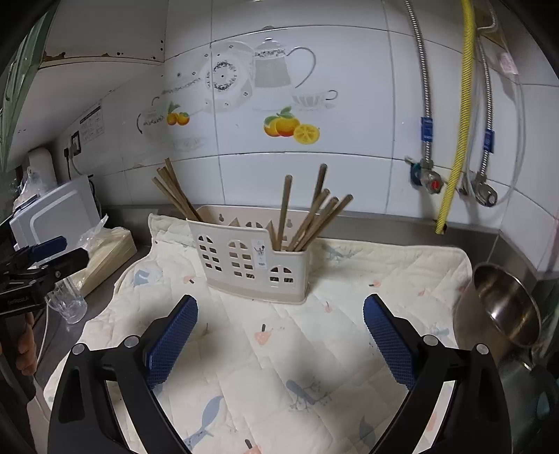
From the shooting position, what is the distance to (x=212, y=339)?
28.9 cm

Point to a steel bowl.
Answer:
[503, 307]

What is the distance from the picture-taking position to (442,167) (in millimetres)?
301

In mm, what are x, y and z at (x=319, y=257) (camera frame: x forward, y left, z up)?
(409, -78, -39)

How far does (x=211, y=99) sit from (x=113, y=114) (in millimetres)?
338

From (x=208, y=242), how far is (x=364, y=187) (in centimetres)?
28.9

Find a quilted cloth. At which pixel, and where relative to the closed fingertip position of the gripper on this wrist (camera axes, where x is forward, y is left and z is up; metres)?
(279, 366), offset (0.120, 0.000, -0.135)

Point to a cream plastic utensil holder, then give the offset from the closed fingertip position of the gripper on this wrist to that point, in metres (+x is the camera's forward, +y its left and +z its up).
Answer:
(252, 258), offset (0.188, 0.041, 0.005)

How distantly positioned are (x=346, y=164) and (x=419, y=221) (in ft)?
0.587

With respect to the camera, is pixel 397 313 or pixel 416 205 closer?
pixel 397 313

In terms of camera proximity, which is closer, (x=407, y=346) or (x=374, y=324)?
(x=407, y=346)

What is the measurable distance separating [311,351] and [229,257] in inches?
7.42

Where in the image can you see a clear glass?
[66,300]

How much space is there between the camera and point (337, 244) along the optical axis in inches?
15.64

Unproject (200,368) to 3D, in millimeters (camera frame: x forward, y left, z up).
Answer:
(243, 110, -182)

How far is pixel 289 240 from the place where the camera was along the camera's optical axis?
355mm

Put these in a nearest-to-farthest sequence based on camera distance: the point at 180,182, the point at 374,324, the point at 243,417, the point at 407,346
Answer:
1. the point at 407,346
2. the point at 374,324
3. the point at 243,417
4. the point at 180,182

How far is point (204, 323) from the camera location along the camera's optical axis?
31.7cm

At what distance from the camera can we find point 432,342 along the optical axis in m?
0.063

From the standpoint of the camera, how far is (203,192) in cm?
45.2

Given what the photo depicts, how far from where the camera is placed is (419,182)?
0.320 m
